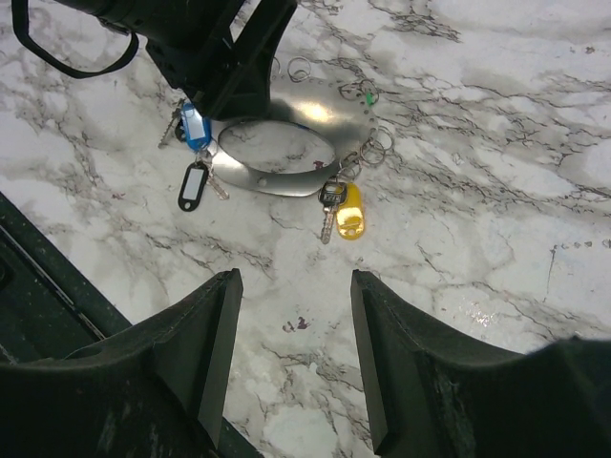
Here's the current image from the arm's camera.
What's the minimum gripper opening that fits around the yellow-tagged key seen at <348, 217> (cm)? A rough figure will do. 2 centimetres wide.
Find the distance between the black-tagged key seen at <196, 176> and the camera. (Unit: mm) It's roughly 350 millimetres from the lens.
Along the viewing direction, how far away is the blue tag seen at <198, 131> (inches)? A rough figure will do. 14 inches.
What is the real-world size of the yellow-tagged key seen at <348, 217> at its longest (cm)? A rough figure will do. I'd guess 5 centimetres.
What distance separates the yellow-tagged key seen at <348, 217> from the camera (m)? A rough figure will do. The depth is 0.31 metres.
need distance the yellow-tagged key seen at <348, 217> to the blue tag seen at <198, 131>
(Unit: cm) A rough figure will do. 17 centimetres or so.
